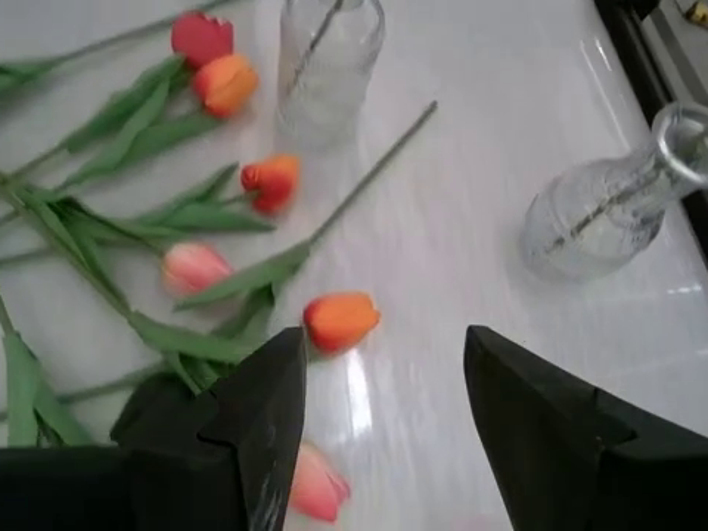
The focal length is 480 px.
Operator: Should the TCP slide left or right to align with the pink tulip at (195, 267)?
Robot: left
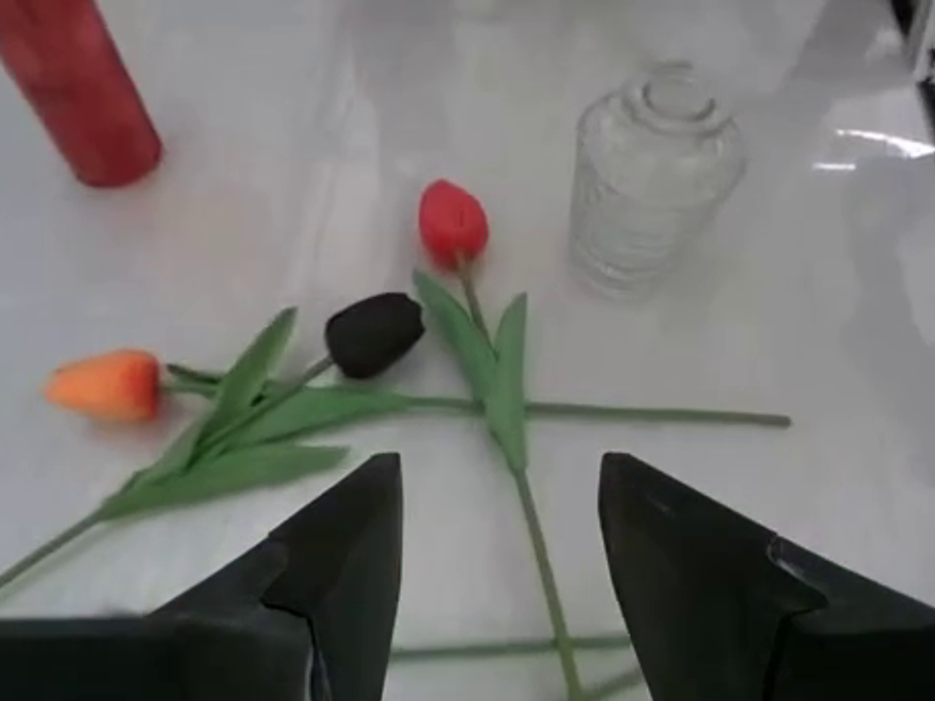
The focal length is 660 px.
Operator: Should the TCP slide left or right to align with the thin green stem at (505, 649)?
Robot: right
